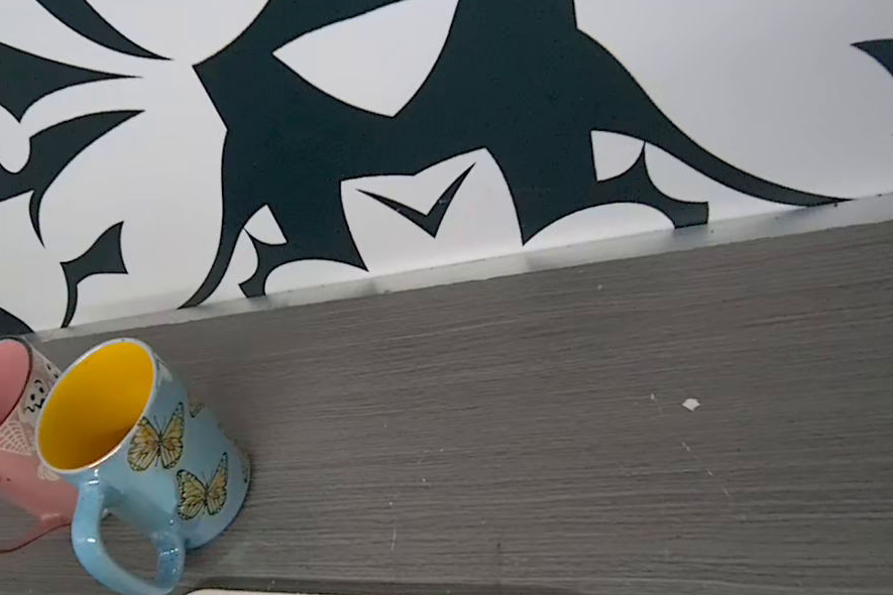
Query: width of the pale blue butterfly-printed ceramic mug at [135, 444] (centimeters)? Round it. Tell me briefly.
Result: Approximately 13 cm.
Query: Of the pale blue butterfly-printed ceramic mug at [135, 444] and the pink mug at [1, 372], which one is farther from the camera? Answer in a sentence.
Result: That would be the pink mug.
